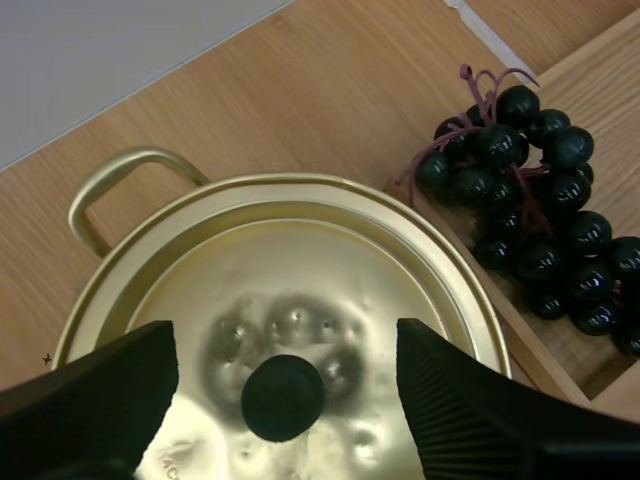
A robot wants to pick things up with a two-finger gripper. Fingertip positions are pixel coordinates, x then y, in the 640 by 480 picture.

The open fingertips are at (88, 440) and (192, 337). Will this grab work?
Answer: No

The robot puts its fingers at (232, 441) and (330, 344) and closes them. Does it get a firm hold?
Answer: Yes

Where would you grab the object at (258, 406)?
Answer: [[240, 346], [338, 440]]

